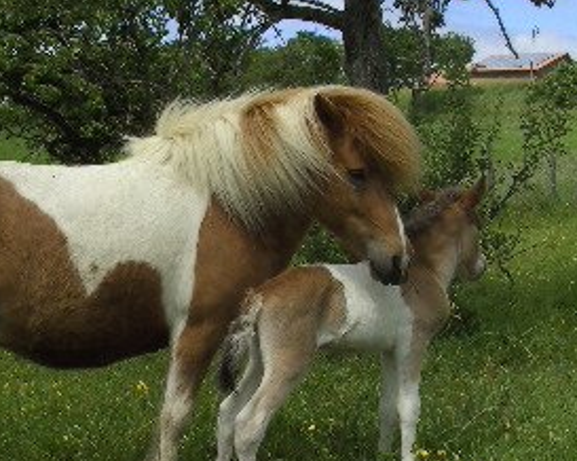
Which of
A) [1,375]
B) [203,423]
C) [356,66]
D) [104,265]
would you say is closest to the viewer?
[104,265]

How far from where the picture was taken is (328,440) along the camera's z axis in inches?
269

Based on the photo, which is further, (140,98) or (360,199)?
(140,98)

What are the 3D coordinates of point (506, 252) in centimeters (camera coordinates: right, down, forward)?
(228, 24, 1211)

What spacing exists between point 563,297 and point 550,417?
20.5 feet

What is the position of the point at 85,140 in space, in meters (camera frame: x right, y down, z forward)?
(-2.73, -1.21, 15.15)

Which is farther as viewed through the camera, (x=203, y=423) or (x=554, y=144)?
(x=554, y=144)

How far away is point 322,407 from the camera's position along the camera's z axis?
7761 mm

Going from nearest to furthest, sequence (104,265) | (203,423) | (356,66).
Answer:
(104,265) < (203,423) < (356,66)

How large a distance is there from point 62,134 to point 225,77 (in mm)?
4432

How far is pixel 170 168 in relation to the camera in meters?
6.04

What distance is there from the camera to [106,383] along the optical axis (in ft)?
29.5

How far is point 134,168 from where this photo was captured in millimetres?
6042

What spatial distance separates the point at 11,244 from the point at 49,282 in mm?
271

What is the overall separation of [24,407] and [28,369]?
8.27ft

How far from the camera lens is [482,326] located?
1131 cm

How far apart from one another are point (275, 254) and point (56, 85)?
916cm

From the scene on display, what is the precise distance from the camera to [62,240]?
571cm

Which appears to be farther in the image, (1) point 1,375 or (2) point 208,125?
(1) point 1,375

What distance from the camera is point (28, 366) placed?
35.0ft

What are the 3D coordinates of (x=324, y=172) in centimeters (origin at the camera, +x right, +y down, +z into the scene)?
(19, -30, 604)

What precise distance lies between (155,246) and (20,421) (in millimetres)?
2318

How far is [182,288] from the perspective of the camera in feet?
19.3
